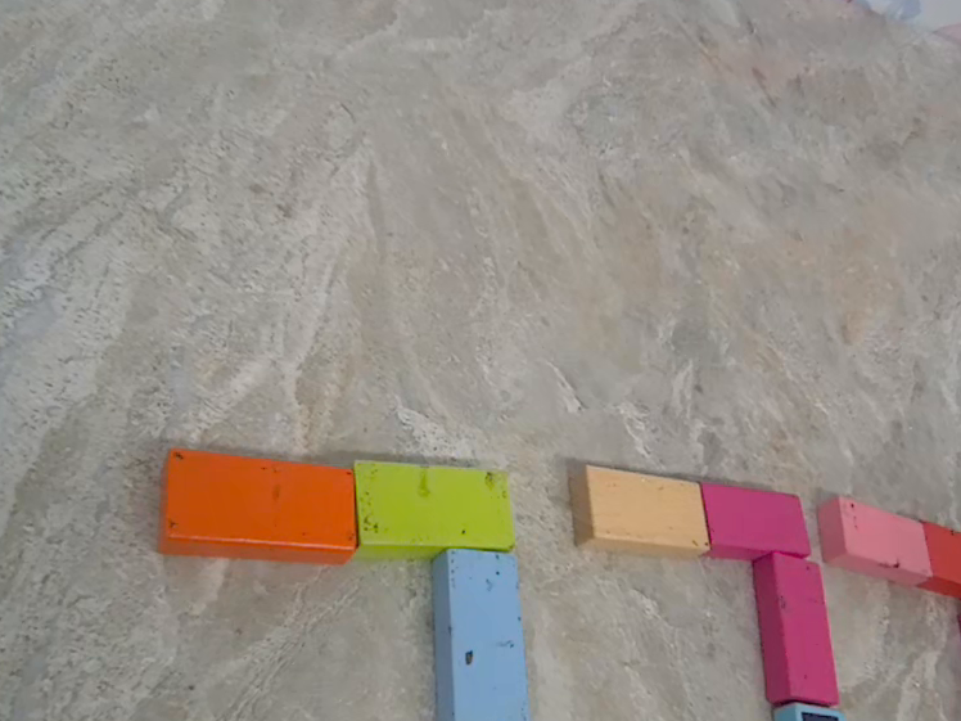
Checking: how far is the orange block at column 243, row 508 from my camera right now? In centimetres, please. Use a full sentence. In camera coordinates, the orange block at column 243, row 508 has a depth of 27.9 centimetres.
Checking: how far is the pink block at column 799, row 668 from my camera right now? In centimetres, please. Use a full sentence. In camera coordinates, the pink block at column 799, row 668 has a depth of 36.7 centimetres.
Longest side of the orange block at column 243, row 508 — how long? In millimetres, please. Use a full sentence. A ruler laid along the orange block at column 243, row 508 would read about 60 millimetres.
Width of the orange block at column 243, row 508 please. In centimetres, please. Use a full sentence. The true width of the orange block at column 243, row 508 is 3.0 centimetres.
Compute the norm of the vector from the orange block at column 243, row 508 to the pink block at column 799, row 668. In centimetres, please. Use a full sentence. The segment joining the orange block at column 243, row 508 and the pink block at column 799, row 668 has a length of 23.6 centimetres.
